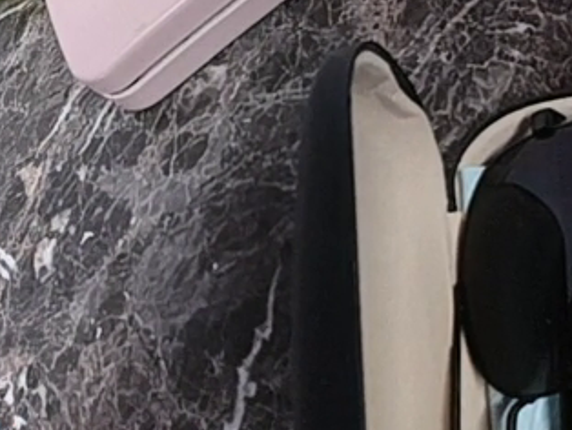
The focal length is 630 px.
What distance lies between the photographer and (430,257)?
137 millimetres

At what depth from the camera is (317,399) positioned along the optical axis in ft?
0.295

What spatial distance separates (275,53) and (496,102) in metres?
0.075

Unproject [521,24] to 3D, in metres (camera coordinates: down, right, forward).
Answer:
(-0.056, 0.069, 0.169)

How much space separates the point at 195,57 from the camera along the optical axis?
0.207 meters

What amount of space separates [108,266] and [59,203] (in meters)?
0.038

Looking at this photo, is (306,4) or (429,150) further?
(306,4)

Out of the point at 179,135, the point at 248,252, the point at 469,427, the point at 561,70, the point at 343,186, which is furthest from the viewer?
the point at 179,135

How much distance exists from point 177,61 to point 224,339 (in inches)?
3.64

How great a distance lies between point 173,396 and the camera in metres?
0.187

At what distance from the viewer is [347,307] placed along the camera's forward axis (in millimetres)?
92

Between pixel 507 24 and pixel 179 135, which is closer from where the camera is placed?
pixel 507 24

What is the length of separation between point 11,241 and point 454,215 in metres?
0.176

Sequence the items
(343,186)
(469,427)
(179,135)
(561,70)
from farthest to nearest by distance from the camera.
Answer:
(179,135), (561,70), (469,427), (343,186)

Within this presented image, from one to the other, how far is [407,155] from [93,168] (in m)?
0.133

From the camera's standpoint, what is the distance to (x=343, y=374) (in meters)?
0.090

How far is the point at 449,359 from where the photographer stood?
133 millimetres

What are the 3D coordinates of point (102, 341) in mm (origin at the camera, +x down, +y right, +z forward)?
(43, -62, 204)

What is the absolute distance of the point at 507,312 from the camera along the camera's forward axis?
0.426 feet

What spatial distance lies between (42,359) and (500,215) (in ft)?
0.546

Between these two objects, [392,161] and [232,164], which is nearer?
[392,161]

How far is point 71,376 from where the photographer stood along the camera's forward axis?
20.6cm

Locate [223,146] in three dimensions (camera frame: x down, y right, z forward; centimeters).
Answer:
(-2.2, -2.0, 20.2)
